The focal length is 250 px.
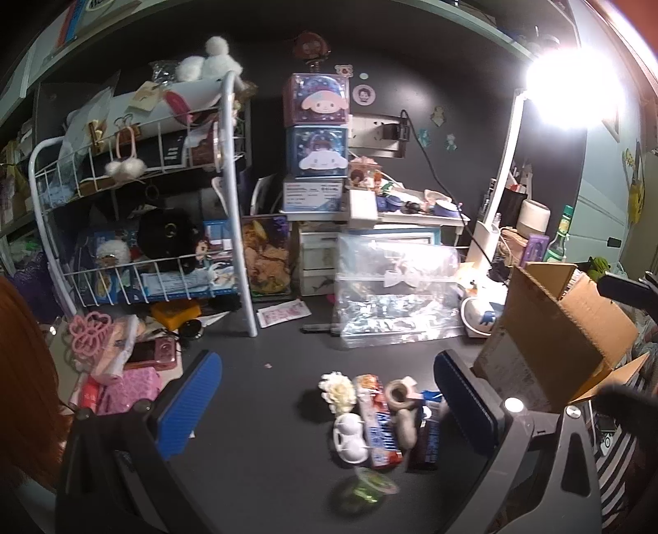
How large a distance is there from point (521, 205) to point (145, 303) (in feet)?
3.00

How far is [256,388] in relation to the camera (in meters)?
0.29

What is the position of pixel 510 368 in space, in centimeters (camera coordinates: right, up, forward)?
(21.7, -10.8, 22.6)

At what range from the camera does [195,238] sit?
11.49 inches

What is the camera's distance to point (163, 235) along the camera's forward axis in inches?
10.71

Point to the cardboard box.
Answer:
[564, 333]

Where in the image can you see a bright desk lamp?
(576, 95)

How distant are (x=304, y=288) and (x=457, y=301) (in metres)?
0.28

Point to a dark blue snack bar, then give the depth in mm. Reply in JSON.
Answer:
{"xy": [428, 442], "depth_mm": 215}

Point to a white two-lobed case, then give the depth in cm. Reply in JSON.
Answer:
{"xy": [350, 438], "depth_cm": 23.0}

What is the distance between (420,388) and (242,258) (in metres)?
0.29

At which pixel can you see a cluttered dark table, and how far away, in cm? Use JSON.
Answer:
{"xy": [263, 436], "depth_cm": 23.6}

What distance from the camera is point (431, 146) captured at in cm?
51.0

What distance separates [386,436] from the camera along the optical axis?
0.23 metres

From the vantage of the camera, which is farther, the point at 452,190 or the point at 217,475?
the point at 452,190

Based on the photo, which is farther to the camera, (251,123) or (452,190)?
(452,190)

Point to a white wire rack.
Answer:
(165, 214)

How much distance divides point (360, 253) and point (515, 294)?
23.1 cm

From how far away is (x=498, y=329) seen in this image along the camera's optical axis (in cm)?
25.3

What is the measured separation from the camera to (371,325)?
370mm

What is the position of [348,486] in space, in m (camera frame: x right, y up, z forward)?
(0.020, -0.212, 0.189)

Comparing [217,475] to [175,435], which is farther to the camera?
[217,475]

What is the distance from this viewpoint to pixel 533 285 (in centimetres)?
18.7
